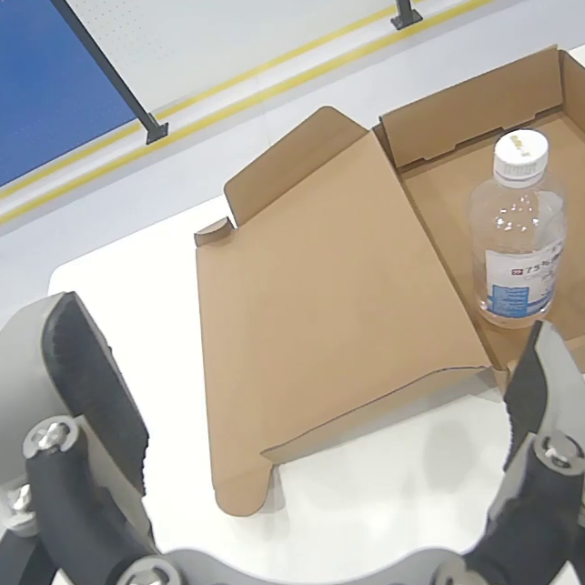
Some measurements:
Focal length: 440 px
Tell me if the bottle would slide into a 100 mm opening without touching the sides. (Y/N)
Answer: Y
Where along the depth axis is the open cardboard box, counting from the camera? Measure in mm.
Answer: 444
